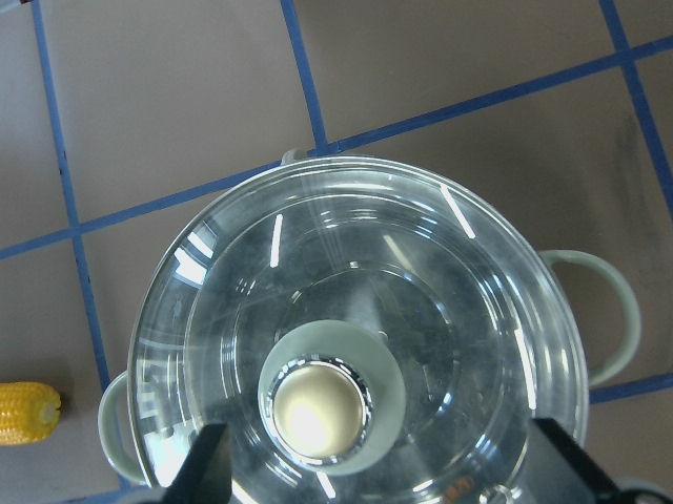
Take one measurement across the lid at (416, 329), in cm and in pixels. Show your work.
Physical size ≈ 24.3 cm
Endpoints: (136, 329), (575, 329)
Apparent size = 575 − 136 = 439 px
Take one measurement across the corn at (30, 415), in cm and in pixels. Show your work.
Physical size ≈ 5.0 cm
Endpoints: (30, 382), (30, 442)
Apparent size = 442 − 382 = 60 px
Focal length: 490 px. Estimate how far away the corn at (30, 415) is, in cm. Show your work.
Distance = focal length × physical size / apparent size = 490 × 5.0 / 60 = 40.8 cm
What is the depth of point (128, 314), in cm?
43.6
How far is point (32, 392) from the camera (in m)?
0.408
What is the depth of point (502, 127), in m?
0.383
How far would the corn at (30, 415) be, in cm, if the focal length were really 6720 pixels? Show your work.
Distance = focal length × physical size / apparent size = 6720 × 5.0 / 60 = 560.0 cm
